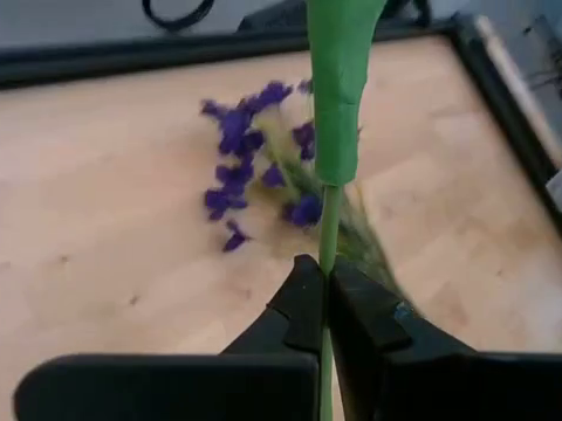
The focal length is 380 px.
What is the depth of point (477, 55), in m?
0.598
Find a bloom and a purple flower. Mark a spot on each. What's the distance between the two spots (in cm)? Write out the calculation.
Bloom: pixel (301, 214), depth ≈ 31.5 cm
Purple flower: pixel (220, 200), depth ≈ 30.5 cm
Difference in the image plane ≈ 6.6 cm
Depth difference = 31.5 − 30.5 = 1.0 cm
Total distance = √(difference in the image plane² + depth difference²) = √(6.6² + 1.0²) = 6.7 cm
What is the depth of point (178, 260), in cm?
27.8
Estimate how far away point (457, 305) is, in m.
0.409
